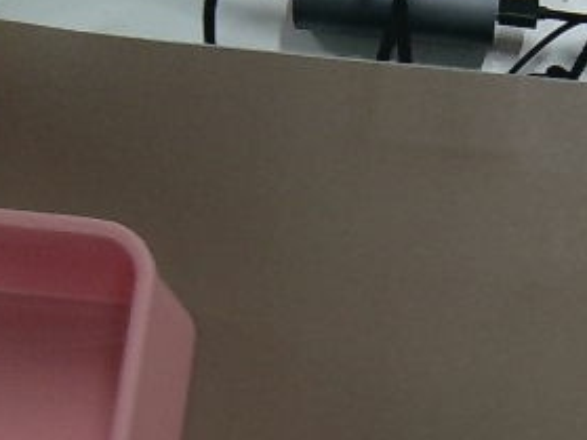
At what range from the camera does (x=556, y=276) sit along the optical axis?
1.125 feet

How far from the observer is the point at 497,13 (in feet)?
1.449

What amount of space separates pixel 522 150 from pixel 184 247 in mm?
129

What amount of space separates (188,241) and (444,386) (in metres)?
0.107

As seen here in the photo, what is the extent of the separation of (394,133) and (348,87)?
25 mm

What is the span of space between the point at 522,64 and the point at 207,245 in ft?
0.614

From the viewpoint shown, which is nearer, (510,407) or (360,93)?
(510,407)

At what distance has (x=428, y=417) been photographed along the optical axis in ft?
1.106

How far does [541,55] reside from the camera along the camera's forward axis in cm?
46.1

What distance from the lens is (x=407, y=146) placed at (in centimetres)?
35.9

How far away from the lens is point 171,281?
358mm

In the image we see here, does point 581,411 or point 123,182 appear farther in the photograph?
point 123,182

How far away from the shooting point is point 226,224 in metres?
0.360

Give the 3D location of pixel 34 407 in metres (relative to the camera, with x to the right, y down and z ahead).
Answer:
(-0.091, 0.066, 0.352)

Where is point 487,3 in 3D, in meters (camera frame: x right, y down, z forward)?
(0.088, -0.098, 0.443)

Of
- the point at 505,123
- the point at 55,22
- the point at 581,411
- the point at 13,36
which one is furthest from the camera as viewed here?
the point at 55,22

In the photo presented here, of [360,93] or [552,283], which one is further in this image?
[360,93]

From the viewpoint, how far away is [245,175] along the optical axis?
36.3 centimetres

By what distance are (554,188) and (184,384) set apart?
15.0 centimetres

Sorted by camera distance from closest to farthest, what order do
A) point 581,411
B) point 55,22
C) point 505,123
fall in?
point 581,411 → point 505,123 → point 55,22

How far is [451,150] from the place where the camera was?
14.06 inches

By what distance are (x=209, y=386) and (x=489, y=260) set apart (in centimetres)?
11.0

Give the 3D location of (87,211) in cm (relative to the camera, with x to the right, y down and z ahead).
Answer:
(-7.4, -0.3, 36.6)
